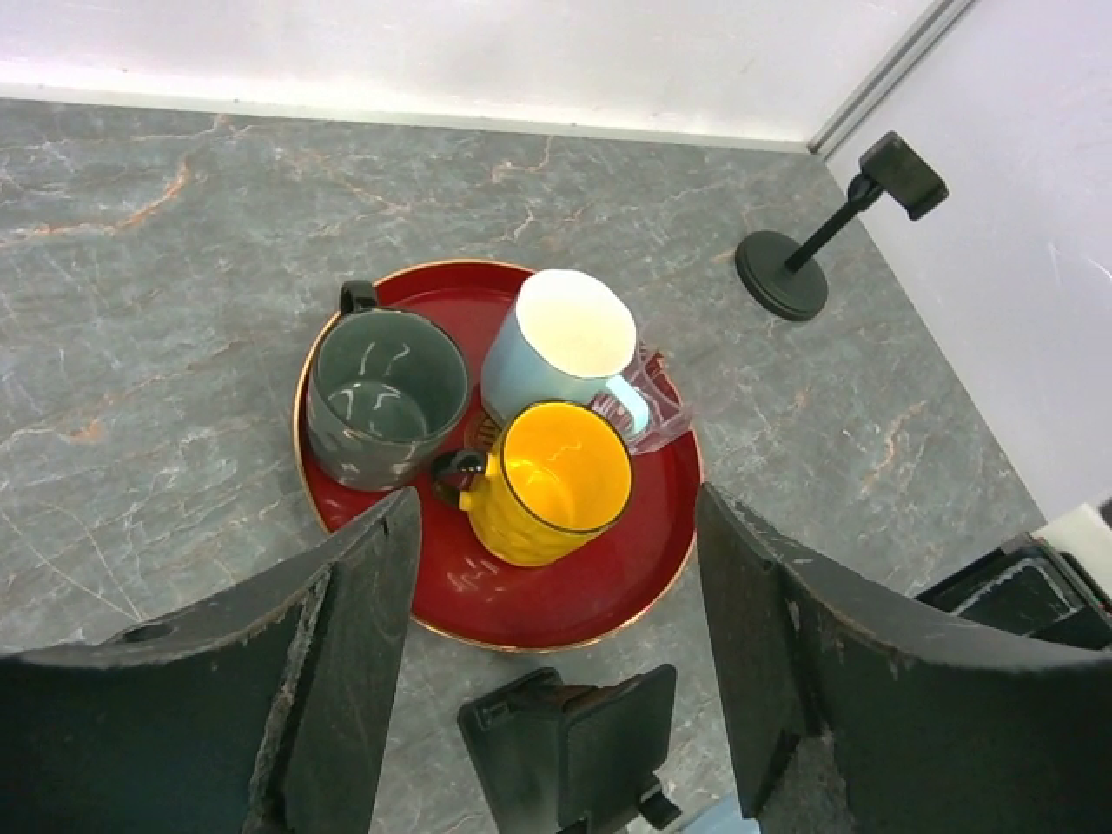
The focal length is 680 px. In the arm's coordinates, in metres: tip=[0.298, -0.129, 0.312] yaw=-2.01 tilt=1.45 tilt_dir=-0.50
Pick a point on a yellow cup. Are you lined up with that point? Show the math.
Yellow cup: pixel (549, 490)
Where the gripper would land if lowered vertically: (361, 711)
Offset right in the image ~ 0.107 m
Offset up in the image ~ 0.151 m
Image right, in the arm's axes = (cos(yaw), sin(yaw)) = (cos(-2.01), sin(-2.01)) = (-0.425, -0.905)
Image up, in the arm's axes = (-sin(yaw), cos(yaw)) = (0.905, -0.425)
Move = offset right * image right + offset up * image up = 0.107 * (-0.425, -0.905) + 0.151 * (0.905, -0.425) = (0.091, -0.161) m
Target = tip + move = (0.298, -0.129) + (0.091, -0.161) = (0.389, -0.290) m
Length of the move = sqrt(0.091**2 + (-0.161)**2) = 0.185 m
Lined up (within 0.02 m)? 0.185 >= 0.02, so no
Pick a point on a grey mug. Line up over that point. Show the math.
Grey mug: pixel (388, 398)
Where the gripper would land if lowered vertically: (361, 711)
Offset right in the image ~ -0.015 m, ignoring height (the point only appears right of the landing spot because of the viewpoint)
Offset up in the image ~ 0.189 m
Image right, in the arm's axes = (cos(yaw), sin(yaw)) = (cos(-2.01), sin(-2.01)) = (-0.425, -0.905)
Image up, in the arm's axes = (-sin(yaw), cos(yaw)) = (0.905, -0.425)
Move = offset right * image right + offset up * image up = -0.015 * (-0.425, -0.905) + 0.189 * (0.905, -0.425) = (0.177, -0.067) m
Target = tip + move = (0.298, -0.129) + (0.177, -0.067) = (0.475, -0.196) m
Length of the move = sqrt(0.177**2 + (-0.067)**2) = 0.189 m
Lined up to begin with (within 0.02 m)? 0.189 >= 0.02, so no
